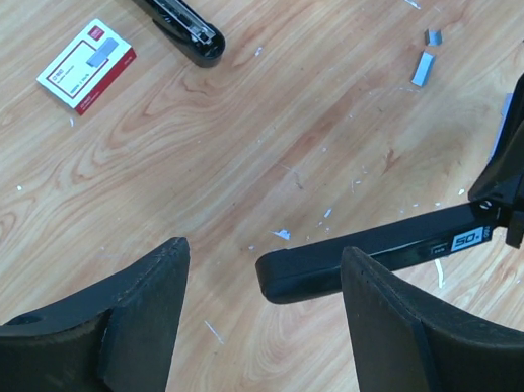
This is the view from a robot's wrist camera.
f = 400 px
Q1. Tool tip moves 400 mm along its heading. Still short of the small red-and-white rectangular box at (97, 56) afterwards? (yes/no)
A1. No.

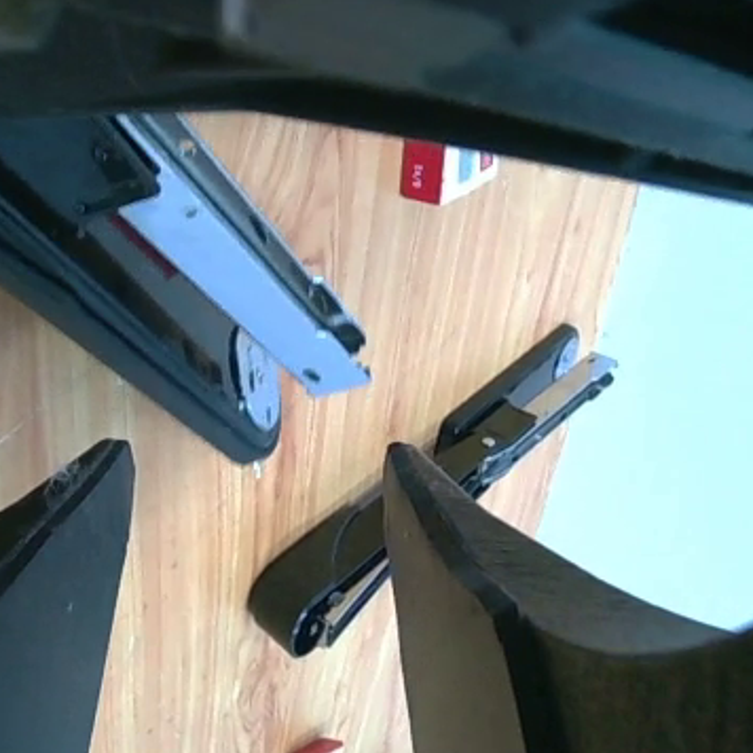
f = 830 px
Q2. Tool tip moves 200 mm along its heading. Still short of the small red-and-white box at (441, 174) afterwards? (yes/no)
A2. No.

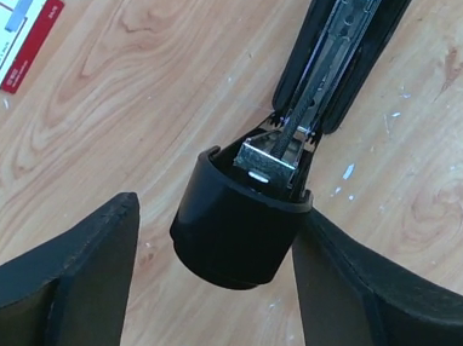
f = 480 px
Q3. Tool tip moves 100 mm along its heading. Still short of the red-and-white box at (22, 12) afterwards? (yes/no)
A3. Yes.

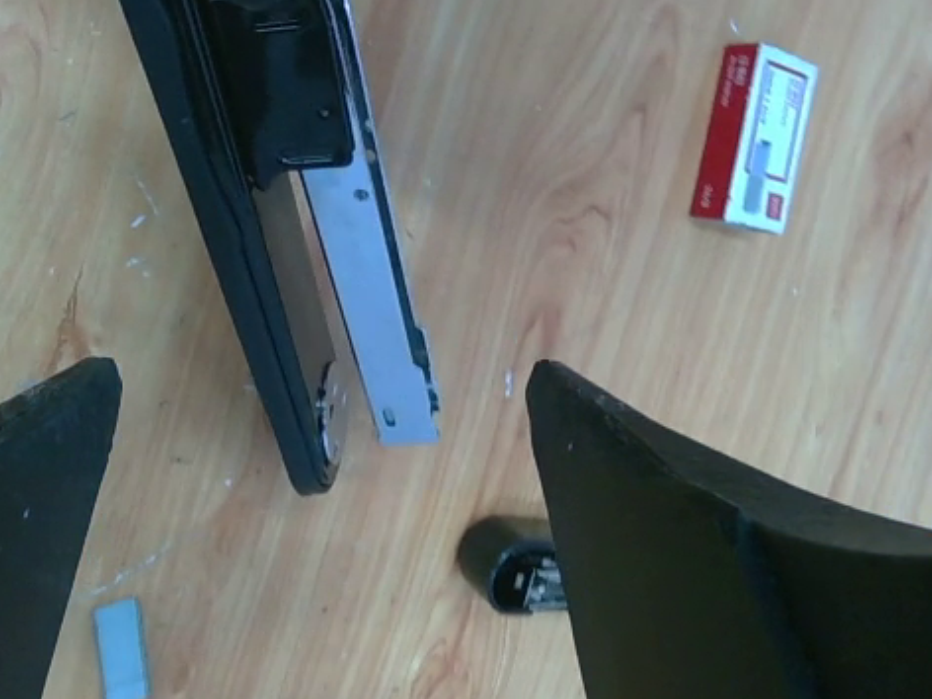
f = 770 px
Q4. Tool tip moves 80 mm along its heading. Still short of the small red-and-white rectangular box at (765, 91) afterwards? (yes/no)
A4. Yes.

